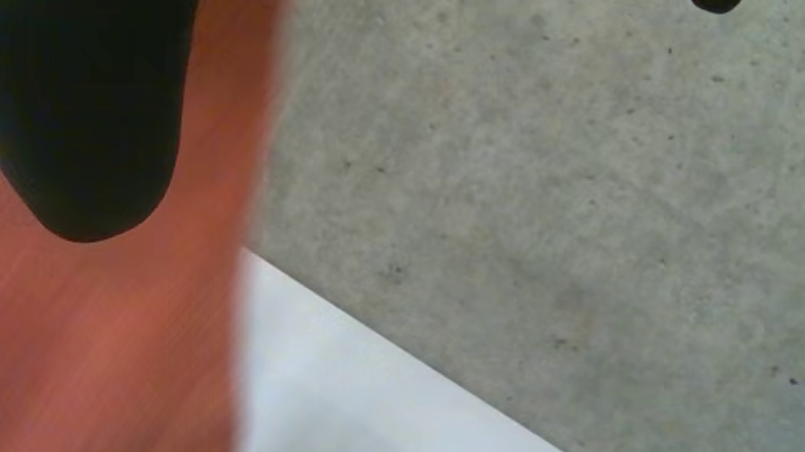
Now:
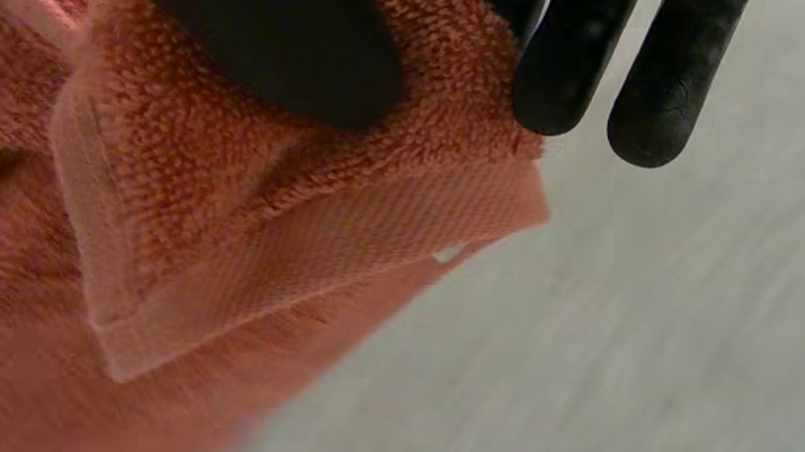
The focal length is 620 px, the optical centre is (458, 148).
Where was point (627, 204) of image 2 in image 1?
[651, 57]
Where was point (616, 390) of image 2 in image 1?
[661, 204]
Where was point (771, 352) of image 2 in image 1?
[783, 155]
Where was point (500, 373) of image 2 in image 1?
[568, 207]
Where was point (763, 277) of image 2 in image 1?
[771, 96]
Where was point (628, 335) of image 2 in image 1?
[666, 161]
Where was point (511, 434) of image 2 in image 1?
[584, 250]
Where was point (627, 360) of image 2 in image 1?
[667, 180]
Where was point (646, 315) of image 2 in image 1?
[678, 143]
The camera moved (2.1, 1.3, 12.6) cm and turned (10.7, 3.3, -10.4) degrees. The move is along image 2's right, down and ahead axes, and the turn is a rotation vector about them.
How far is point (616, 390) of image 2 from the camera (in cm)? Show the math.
Match in image 1: (661, 204)
Lens distortion: small
With the camera's turn undone = (661, 204) rotated by (-10.7, -3.3, 10.4) degrees = (605, 356)
Disparity in y = 356 - 390 = -34 px
Pixels from centre = 356 - 148 = 208 px
Depth = (focal length * move down - pixels from centre * move ahead) / disparity = (620 * 1.3 - 208 * 12.6) / (-34) = (806 - 2620.8) / (-34) = -1814.8 / (-34) = 53.4 cm
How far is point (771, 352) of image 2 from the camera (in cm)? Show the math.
Match in image 1: (783, 155)
Lens distortion: small
With the camera's turn undone = (783, 155) rotated by (-10.7, -3.3, 10.4) degrees = (730, 326)
Disparity in x = 730 - 771 = -41 px
Pixels from centre = 730 - 458 = 272 px
Depth = (focal length * move right - pixels from centre * move ahead) / disparity = (620 * 2.1 - 272 * 12.6) / (-41) = (1302 - 3427.2) / (-41) = -2125.2 / (-41) = 51.8 cm
